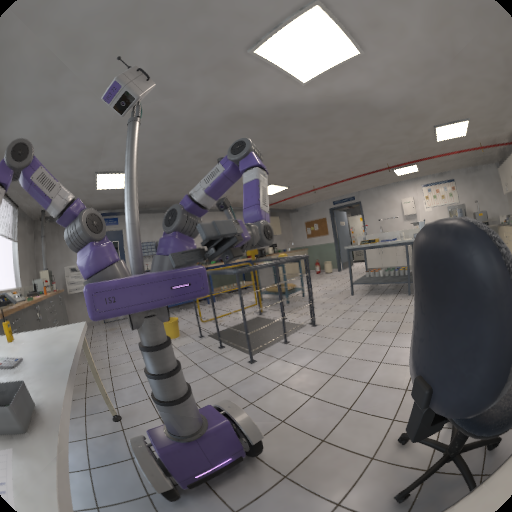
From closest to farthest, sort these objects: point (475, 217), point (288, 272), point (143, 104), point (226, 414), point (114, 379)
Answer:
point (226, 414)
point (143, 104)
point (114, 379)
point (475, 217)
point (288, 272)

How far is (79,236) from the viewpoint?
1.471 ft

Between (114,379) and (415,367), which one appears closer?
(415,367)

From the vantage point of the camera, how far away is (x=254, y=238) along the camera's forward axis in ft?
1.574

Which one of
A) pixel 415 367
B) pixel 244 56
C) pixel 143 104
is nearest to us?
pixel 415 367

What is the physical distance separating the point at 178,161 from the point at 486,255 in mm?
3054

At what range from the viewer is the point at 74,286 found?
122.59 inches

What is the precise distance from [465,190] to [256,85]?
565.5cm

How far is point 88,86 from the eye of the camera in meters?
0.823

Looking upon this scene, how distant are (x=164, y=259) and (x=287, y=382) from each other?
4.558ft

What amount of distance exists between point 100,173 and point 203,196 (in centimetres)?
258.4

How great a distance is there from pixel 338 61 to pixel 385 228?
208.00 inches

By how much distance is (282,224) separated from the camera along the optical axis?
7562 millimetres

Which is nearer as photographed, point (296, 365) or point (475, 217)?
point (296, 365)

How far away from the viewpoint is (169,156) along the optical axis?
235.6 centimetres

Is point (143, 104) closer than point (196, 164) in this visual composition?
Yes

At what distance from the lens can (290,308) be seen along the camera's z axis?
351.7 cm

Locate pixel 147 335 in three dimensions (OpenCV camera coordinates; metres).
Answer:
(-0.353, 0.258, 0.591)

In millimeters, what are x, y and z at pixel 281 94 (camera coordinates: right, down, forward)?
(231, -1463, 1515)

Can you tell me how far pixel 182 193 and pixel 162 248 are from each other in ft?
12.232

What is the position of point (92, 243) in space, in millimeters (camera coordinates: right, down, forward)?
(-461, -35, 471)

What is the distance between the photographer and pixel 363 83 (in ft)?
4.224

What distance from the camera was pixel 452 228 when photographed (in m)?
0.277
